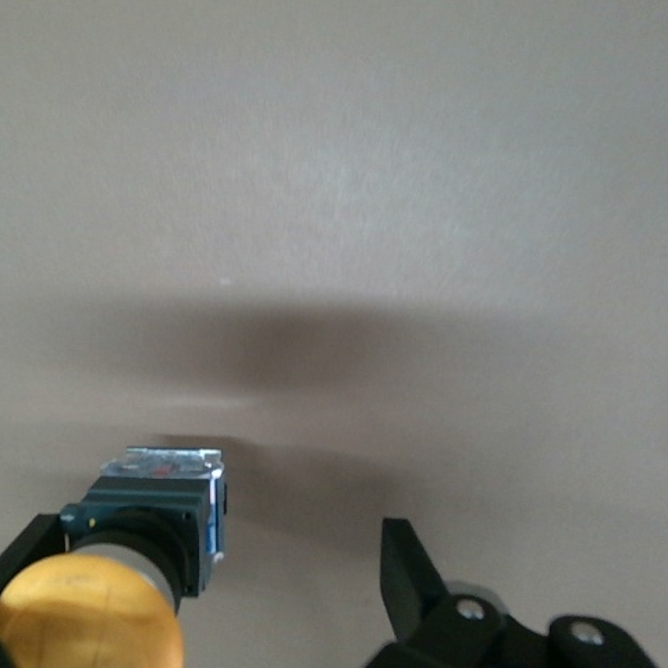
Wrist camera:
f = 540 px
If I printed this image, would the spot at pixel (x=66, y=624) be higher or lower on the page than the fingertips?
The spot at pixel (x=66, y=624) is lower in the image.
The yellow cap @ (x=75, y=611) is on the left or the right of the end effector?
Left, that's it.
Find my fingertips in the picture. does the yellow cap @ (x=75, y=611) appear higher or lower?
In the picture, the yellow cap @ (x=75, y=611) appears lower than the fingertips.
